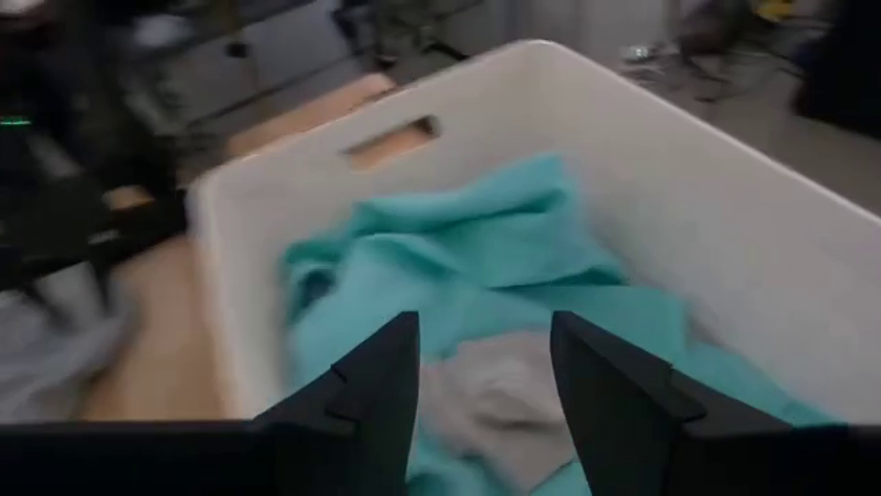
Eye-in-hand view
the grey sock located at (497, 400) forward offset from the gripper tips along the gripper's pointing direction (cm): 17
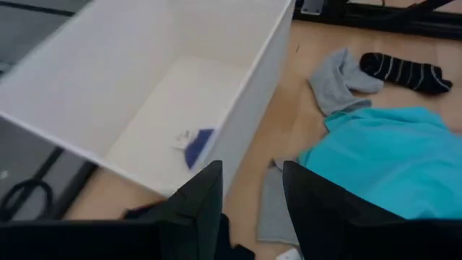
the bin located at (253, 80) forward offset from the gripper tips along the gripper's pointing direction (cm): 18
